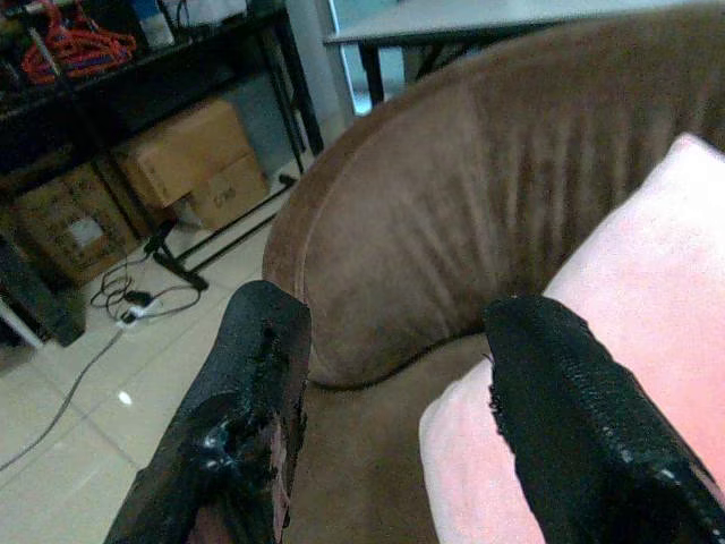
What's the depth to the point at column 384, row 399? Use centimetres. Looks like 56.3 cm.
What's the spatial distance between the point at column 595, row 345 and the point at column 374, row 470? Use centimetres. Close to 46.4 cm.
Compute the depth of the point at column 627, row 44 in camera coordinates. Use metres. It's 0.472 m away.
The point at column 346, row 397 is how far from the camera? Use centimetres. The depth is 57.8 cm.
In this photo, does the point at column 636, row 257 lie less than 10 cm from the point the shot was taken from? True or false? false
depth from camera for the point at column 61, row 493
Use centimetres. 103.0 cm.
